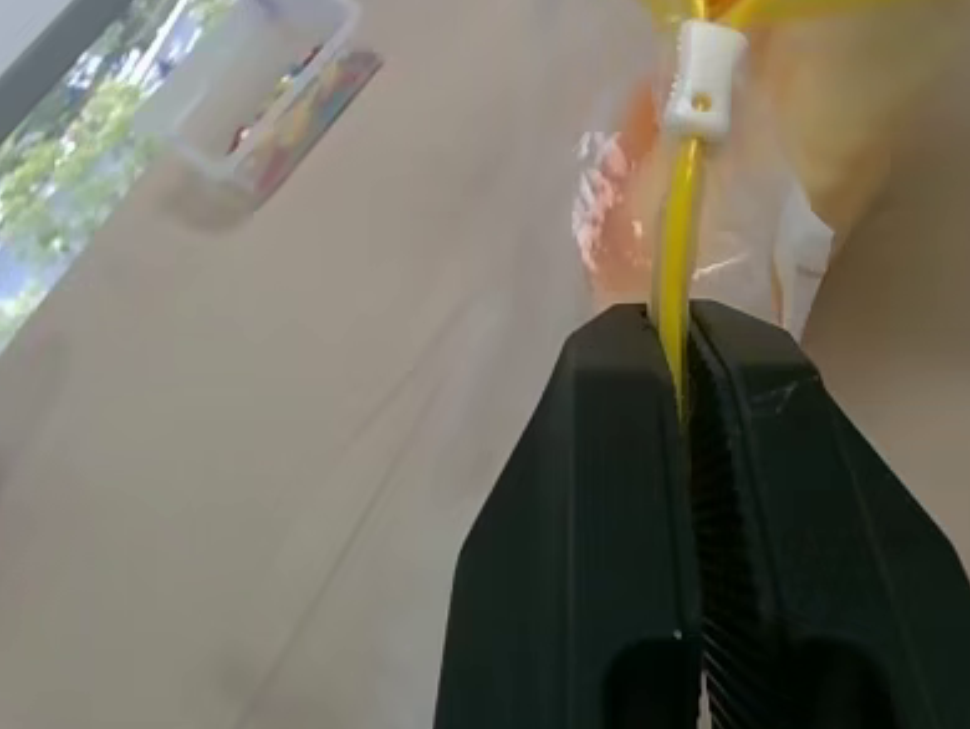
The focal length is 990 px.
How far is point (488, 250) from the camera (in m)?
0.26
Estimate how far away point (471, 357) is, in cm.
23.3
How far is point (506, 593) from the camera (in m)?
0.06
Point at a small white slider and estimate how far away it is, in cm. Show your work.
Pixel: (697, 113)
Edge pixels: (693, 134), (716, 25)
Apparent size = √((716 - 693)² + (134 - 25)²) = 111 px
True size ≈ 1.1 cm
Depth = focal length · true size / apparent size = 990 · 1.1 / 111 = 9.8 cm
